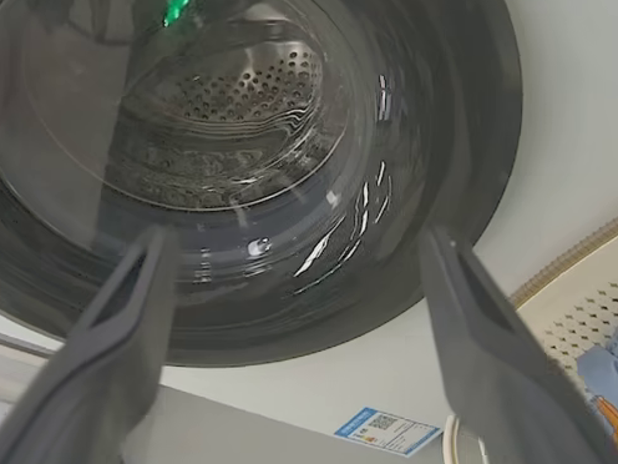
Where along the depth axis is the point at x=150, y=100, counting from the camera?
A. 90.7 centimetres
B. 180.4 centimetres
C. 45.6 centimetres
C
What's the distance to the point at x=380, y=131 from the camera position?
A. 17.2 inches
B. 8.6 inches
A
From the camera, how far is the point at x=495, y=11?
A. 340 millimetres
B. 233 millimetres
A
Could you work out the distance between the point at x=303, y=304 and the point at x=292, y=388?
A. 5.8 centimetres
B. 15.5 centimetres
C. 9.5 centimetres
B
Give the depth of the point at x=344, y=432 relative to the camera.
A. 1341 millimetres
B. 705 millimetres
B
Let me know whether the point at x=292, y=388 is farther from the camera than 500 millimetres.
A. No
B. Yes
B
